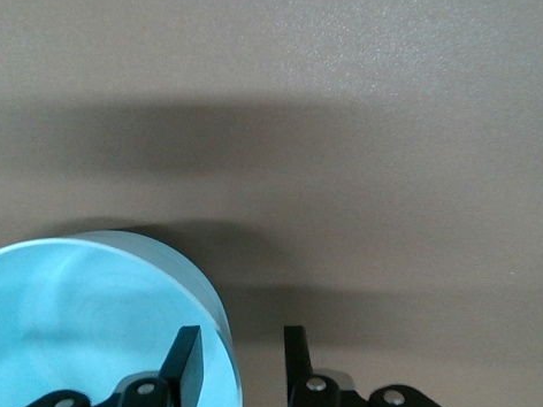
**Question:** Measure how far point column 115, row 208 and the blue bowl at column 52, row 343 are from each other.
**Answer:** 71 millimeters

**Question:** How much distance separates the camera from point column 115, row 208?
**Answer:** 189 millimeters

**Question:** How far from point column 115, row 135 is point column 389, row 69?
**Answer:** 113 millimeters

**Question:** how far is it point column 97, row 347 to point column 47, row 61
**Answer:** 126 millimeters

